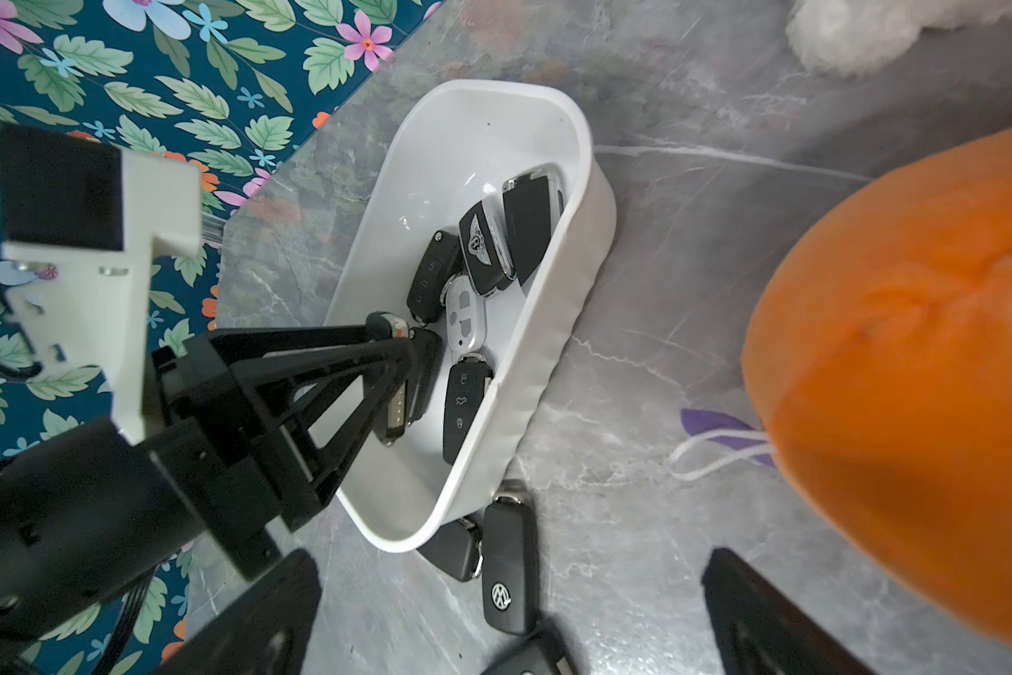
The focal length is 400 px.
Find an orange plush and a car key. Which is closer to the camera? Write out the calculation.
Orange plush: pixel (896, 352), depth ≈ 8.3 cm
Car key: pixel (507, 522), depth ≈ 23.1 cm
Depths: 8.3 < 23.1
Closer: orange plush
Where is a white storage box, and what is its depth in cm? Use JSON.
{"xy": [479, 131], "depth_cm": 26.5}
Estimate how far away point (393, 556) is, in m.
0.302
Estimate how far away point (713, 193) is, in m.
0.201
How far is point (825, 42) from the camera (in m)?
0.164
